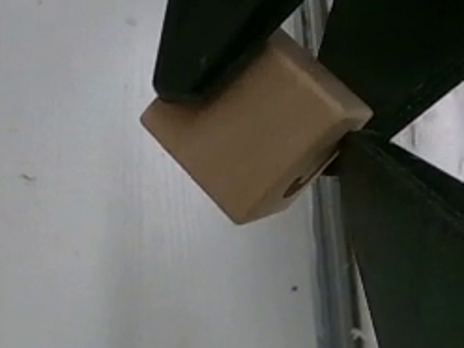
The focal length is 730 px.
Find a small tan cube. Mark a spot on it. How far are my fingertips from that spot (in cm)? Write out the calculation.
Where the fingertips would meet: pixel (122, 146), depth ≈ 14.9 cm
Small tan cube: pixel (251, 145), depth ≈ 13.2 cm
Ahead = object depth − fingertip depth = 13.2 − 14.9 = -1.7 cm
Right of the fingertips ≈ 2.4 cm
Down from the fingertips ≈ -0.2 cm
Total distance = √(ahead² + right² + down²) = √((-1.7)² + 2.4² + (-0.2)²) = 2.9 cm
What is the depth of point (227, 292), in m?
0.446
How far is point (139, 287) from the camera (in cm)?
42.8
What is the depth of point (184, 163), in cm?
13.8
